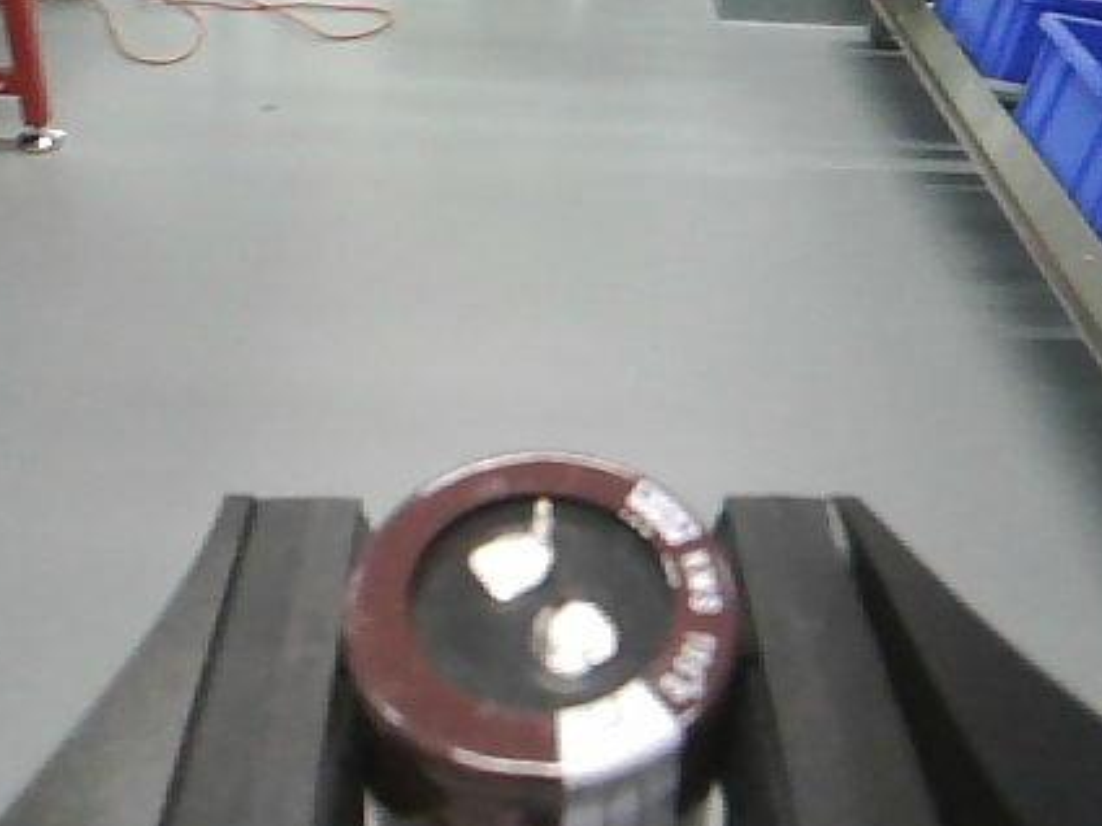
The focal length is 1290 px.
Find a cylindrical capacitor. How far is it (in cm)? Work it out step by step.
Pixel: (544, 606)
Edges: (354, 680), (729, 680)
Size in the image = 729 − 354 = 375 px
Physical size ≈ 2.8 cm
Depth = focal length × physical size / size in the image = 1290 × 2.8 / 375 = 9.6 cm
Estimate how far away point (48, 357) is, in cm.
181.4
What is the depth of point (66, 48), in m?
2.590
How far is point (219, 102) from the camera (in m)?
2.438
